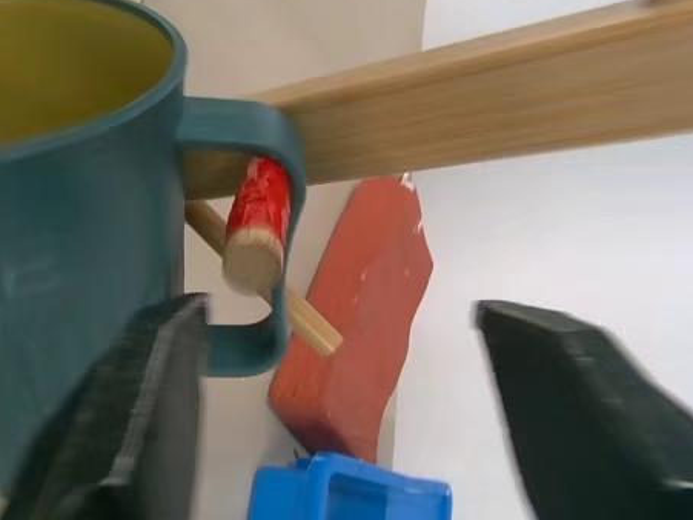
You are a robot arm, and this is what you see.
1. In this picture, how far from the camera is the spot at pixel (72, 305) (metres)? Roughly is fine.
Somewhere near 0.11 metres.
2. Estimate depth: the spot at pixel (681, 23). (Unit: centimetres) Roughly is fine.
Its depth is about 10 centimetres.
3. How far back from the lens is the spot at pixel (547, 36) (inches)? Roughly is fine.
Roughly 4 inches.
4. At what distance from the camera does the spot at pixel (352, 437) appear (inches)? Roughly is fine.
Roughly 17 inches from the viewpoint.
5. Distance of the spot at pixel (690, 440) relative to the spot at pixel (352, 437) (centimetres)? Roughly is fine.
37 centimetres
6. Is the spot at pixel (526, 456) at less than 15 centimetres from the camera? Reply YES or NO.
YES
